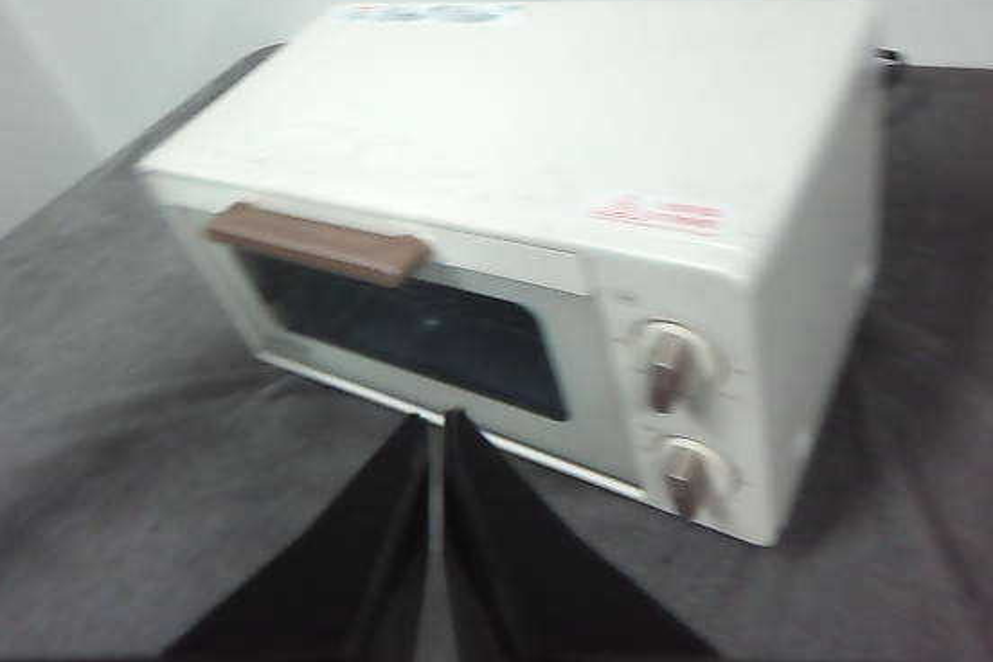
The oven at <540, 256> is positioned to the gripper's right.
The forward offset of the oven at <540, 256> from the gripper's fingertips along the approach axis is 20.9 cm.
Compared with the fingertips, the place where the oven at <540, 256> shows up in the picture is higher.
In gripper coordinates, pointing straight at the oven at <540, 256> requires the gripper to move down.
